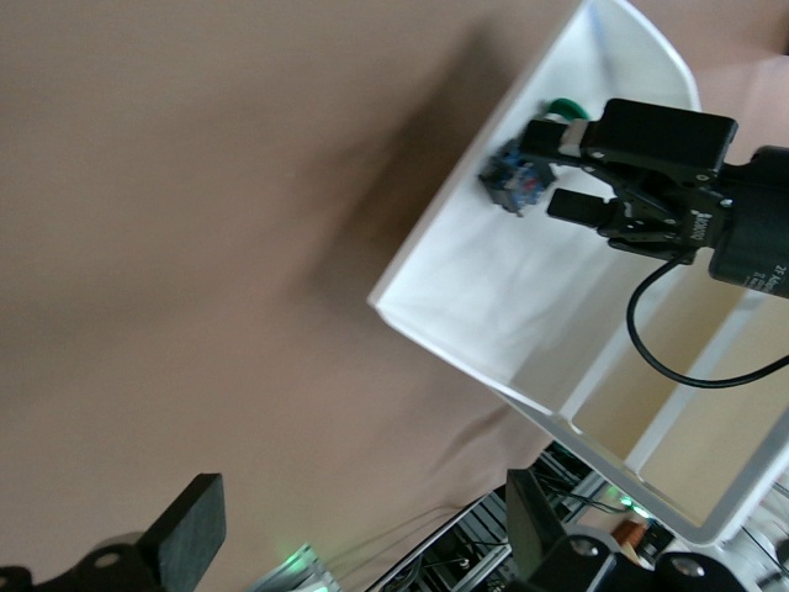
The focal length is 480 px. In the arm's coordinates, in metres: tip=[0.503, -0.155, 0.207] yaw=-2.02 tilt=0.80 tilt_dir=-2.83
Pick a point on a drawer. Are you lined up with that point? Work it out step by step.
Drawer: at (493, 284)
Going straight down, the gripper lands at: (184, 239)
Gap right in the picture ≈ 0.223 m
Gap up in the picture ≈ -0.091 m
Picture right, in the arm's axes = (cos(yaw), sin(yaw)) = (cos(-2.02), sin(-2.02)) = (-0.434, -0.901)
Picture up, in the arm's axes = (-sin(yaw), cos(yaw)) = (0.901, -0.434)
Move = gap right * picture right + gap up * picture up = 0.223 * (-0.434, -0.901) + (-0.091) * (0.901, -0.434) = (-0.179, -0.161) m
Target = tip + move = (0.503, -0.155) + (-0.179, -0.161) = (0.324, -0.316) m
Distance to move = sqrt((-0.179)^2 + (-0.161)^2) = 0.241 m
Lined up (within 0.02 m)? 0.241 >= 0.02, so no
